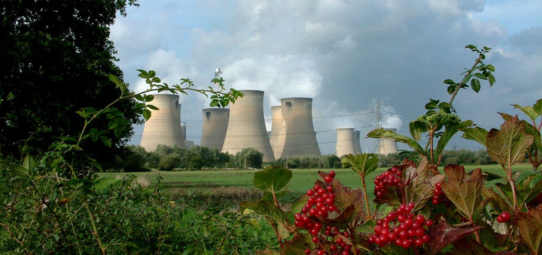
How long is it, the berry cluster at (401, 228)? -> 3.0in
Could you work out the distance between the plant stem at (365, 195) and the green leaf at (397, 138)? -> 3.5in
What's the distance from my viewpoint to the berry cluster at (401, 228)? -> 25.9in
